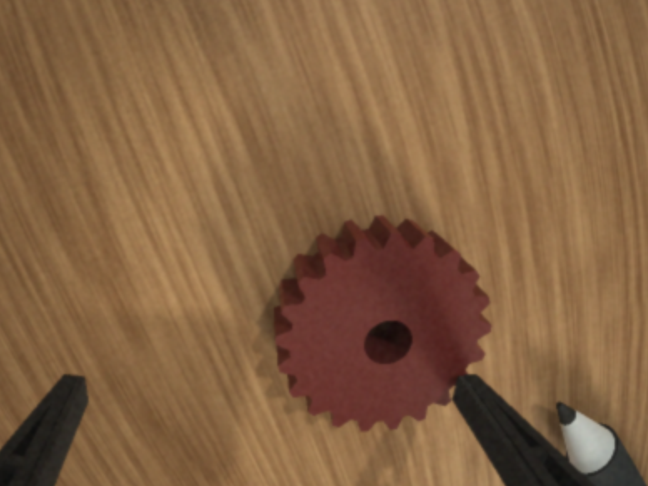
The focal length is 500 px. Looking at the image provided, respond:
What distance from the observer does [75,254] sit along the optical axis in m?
0.102

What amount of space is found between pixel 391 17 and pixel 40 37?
0.074m

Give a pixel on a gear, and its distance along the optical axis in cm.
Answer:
[371, 298], 9.8 cm

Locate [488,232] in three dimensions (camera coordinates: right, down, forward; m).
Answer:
(0.039, -0.002, 0.113)

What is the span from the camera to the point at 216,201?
10.3 cm

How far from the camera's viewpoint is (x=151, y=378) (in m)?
0.114

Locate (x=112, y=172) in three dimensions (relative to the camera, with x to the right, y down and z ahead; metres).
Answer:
(-0.044, -0.015, 0.098)

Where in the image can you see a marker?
(610, 468)

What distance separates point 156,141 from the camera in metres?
0.098

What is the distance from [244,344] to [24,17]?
0.090 meters

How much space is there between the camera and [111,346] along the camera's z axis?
0.110 meters

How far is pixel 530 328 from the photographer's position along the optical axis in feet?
0.402

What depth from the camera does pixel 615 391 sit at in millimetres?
135

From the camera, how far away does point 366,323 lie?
10.0 centimetres
